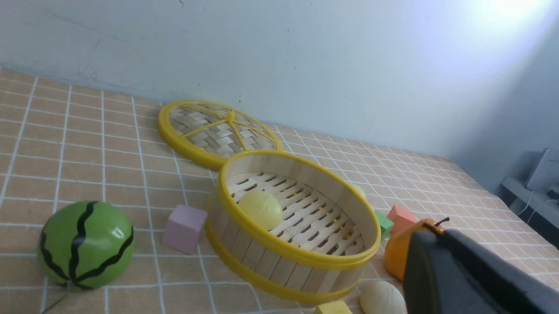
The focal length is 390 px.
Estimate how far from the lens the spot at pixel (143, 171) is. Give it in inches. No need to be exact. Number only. 21
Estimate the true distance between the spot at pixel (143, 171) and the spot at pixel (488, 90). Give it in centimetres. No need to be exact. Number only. 94
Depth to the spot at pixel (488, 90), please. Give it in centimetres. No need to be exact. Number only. 107
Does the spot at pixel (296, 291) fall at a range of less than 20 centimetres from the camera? no
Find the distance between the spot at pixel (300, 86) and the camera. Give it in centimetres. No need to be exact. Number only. 84
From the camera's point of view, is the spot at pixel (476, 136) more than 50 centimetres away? yes
